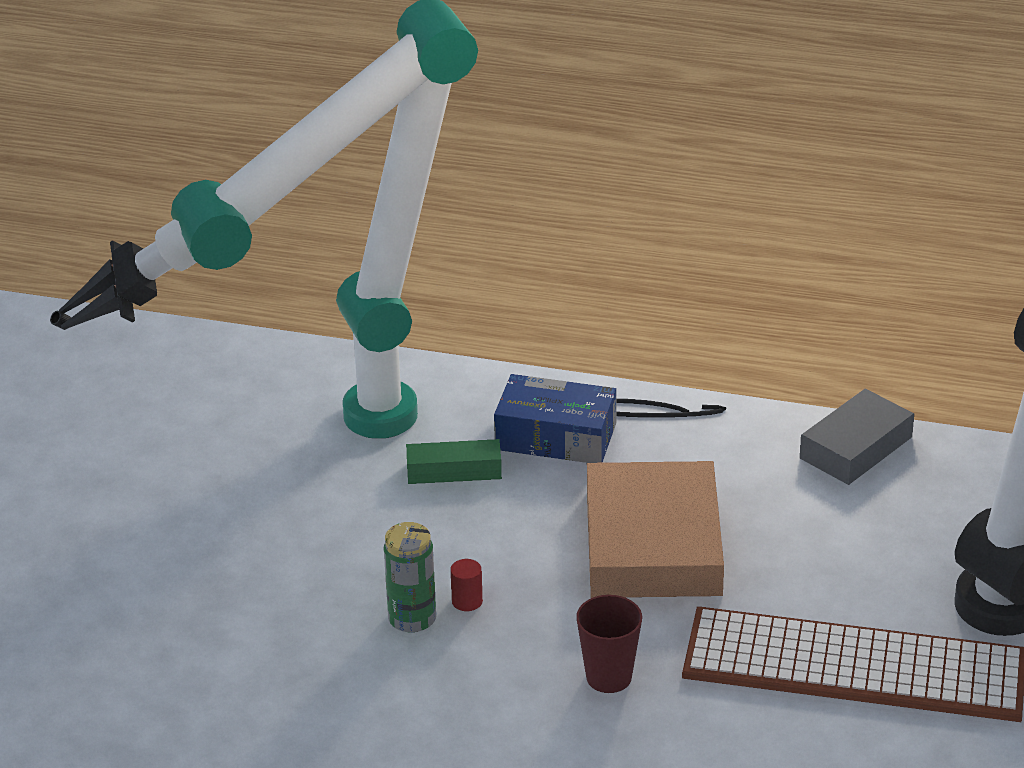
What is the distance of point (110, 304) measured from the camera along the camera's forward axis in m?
3.365

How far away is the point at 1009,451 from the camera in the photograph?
3240 mm

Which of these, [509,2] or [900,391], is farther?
[509,2]

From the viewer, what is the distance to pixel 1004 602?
3.328 meters

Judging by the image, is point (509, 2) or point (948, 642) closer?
point (948, 642)

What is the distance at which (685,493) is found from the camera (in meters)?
3.494

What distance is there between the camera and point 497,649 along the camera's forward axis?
333.3 centimetres

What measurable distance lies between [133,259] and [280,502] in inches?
17.45

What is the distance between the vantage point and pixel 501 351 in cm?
490.5

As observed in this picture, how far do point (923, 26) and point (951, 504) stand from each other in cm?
256.4

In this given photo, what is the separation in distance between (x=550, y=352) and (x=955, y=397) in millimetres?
777

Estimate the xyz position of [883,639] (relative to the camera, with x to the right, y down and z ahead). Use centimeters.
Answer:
(48.6, 33.4, 330.9)

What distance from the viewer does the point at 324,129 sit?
3321 mm

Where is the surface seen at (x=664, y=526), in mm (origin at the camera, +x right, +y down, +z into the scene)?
(207, 194, 3439)

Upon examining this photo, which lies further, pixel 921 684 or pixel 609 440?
pixel 609 440

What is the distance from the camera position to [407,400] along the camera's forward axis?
3708mm

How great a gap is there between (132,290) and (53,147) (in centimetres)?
229.2
